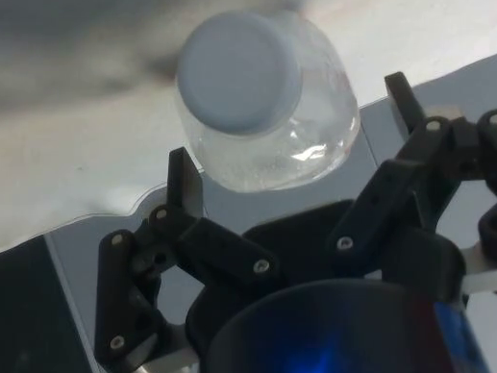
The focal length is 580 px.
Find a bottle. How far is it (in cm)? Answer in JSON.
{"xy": [266, 102], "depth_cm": 15.2}
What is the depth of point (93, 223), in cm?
142.0
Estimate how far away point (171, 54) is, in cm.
22.2
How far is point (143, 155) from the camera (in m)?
0.444
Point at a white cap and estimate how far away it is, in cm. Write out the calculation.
Location: (238, 69)
Edges: (216, 15), (257, 132)
Size in the image = √((257 - 216)² + (132 - 15)²) = 124 px
Physical size ≈ 3.2 cm
Distance from the camera = focal length × physical size / size in the image = 580 × 3.2 / 124 = 15.0 cm
